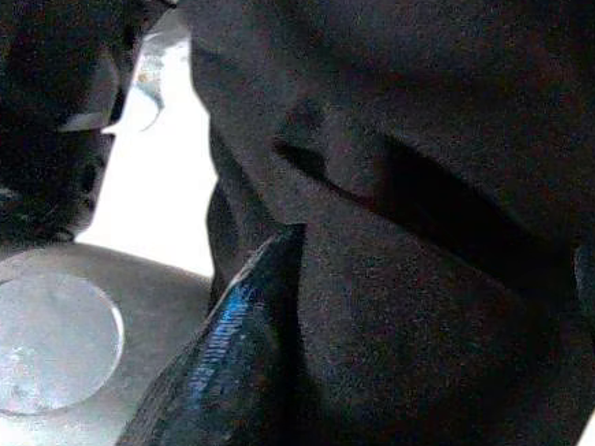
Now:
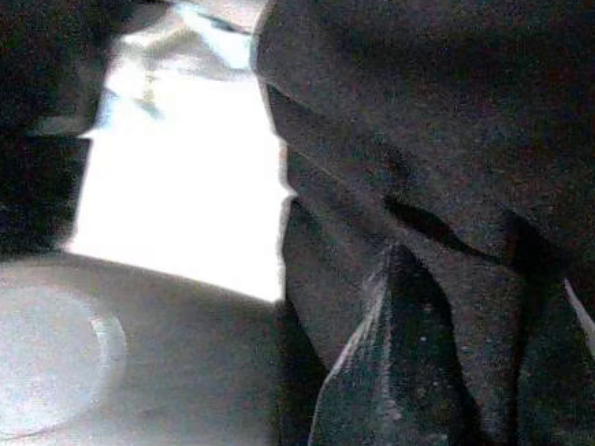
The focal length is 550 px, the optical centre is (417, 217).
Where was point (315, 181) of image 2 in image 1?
on the gripper
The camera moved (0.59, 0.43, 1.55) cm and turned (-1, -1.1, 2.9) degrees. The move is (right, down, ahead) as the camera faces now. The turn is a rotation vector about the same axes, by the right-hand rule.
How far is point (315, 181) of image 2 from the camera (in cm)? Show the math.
In image 1: it moves with the camera, so can't triangulate
Depth ≈ 10.9 cm
